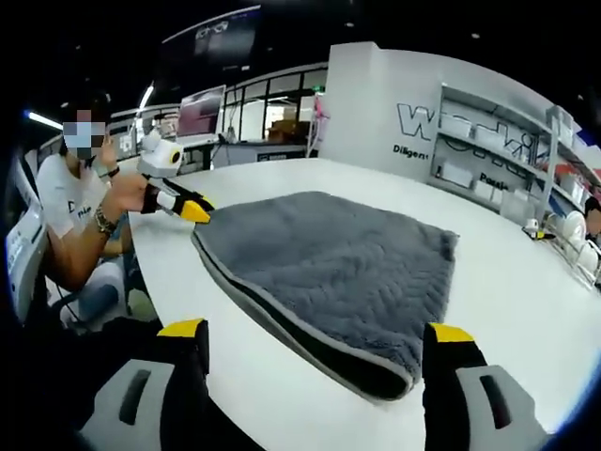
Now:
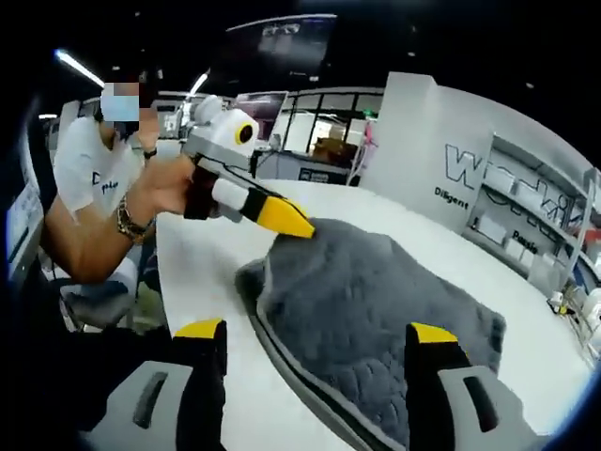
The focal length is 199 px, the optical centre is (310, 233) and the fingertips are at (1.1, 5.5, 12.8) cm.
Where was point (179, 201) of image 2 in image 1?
[138, 203]
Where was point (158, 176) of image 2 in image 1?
[121, 187]
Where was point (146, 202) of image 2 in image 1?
[116, 206]
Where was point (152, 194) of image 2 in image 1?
[119, 200]
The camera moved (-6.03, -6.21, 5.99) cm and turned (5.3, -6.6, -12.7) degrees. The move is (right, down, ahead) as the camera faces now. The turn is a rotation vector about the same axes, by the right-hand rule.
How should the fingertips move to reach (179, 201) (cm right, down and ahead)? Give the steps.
Match in image 1: (138, 203)
Lens distortion: too large to triangulate
Depth by eye ~ 19.1 cm
Right of the camera ~ -15.1 cm
Down from the camera ~ -3.7 cm
Offset = (right, down, depth) - fingertips = (-15.1, -3.7, 19.1) - (1.1, 5.5, 12.8) = (-16.2, -9.2, 6.3) cm
Is that point where the fingertips would close? no
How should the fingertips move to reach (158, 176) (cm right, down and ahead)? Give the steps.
Match in image 1: (121, 187)
Lens distortion: too large to triangulate
Depth by eye ~ 16.9 cm
Right of the camera ~ -17.3 cm
Down from the camera ~ -6.5 cm
Offset = (right, down, depth) - fingertips = (-17.3, -6.5, 16.9) - (1.1, 5.5, 12.8) = (-18.4, -12.0, 4.1) cm
Is that point where the fingertips would close? no
